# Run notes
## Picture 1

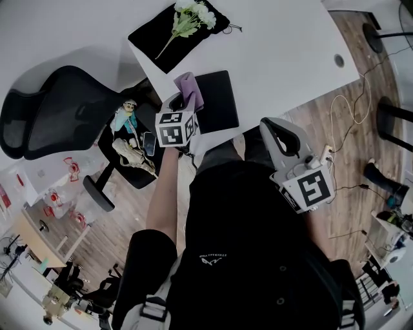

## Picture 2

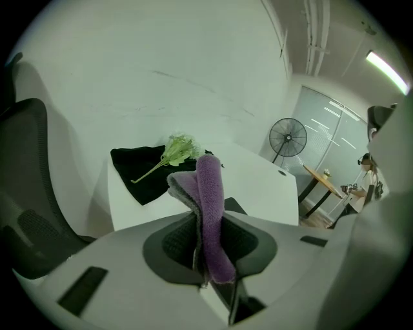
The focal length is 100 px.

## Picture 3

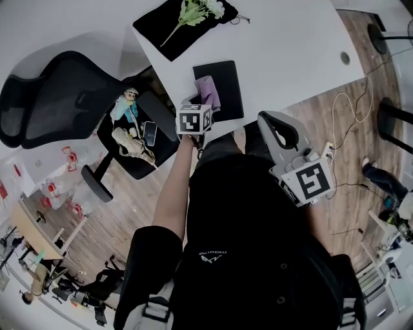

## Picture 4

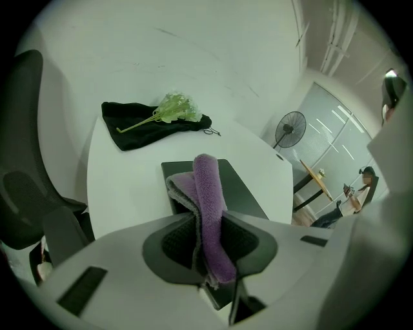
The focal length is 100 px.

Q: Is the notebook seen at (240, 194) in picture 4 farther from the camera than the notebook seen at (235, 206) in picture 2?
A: nope
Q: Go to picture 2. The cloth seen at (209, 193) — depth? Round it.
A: about 4 inches
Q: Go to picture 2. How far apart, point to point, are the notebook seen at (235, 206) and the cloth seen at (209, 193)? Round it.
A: about 7 inches
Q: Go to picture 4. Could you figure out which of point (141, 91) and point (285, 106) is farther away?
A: point (285, 106)
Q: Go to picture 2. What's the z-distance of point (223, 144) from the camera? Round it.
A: about 29 inches
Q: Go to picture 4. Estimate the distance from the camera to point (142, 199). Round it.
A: about 5 inches
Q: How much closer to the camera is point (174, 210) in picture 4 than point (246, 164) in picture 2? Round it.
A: 16 inches
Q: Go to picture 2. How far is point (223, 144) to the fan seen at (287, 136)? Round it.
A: about 68 inches
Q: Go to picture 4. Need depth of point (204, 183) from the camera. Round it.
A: about 4 inches
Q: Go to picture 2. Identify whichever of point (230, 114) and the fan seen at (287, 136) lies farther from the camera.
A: the fan seen at (287, 136)
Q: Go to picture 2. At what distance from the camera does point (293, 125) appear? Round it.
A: about 56 inches
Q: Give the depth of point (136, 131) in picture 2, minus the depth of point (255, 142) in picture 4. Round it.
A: -9 inches
